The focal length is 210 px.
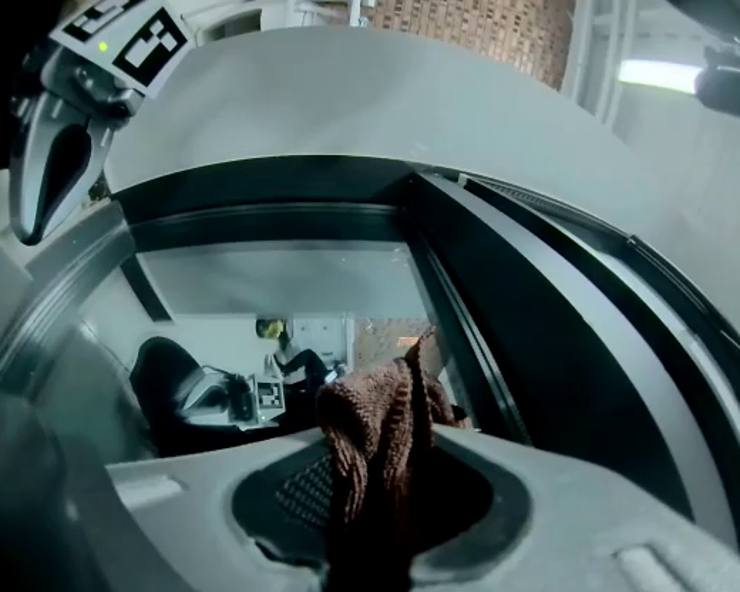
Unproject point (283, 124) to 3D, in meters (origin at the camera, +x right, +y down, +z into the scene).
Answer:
(-0.177, -0.348, 0.368)

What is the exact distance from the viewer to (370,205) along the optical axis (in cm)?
45.1

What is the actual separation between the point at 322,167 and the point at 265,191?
0.133 meters

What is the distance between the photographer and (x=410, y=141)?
0.394m

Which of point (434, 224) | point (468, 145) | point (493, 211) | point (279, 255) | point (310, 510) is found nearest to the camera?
point (310, 510)

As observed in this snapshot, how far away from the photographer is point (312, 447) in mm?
72

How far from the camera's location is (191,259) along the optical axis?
0.517 m

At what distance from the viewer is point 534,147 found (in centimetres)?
38.4

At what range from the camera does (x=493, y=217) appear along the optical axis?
7.97 inches

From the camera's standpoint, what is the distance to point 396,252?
0.525 meters

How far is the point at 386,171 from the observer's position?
0.417m

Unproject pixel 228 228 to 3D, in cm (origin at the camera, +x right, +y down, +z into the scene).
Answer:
(-33.6, -16.4, 46.2)

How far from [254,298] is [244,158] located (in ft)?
1.268

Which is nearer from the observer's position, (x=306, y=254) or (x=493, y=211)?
(x=493, y=211)

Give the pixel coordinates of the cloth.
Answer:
(372, 434)

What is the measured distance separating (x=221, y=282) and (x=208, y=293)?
0.086 m

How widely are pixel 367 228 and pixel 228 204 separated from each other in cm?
32.4

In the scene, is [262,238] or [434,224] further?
[262,238]
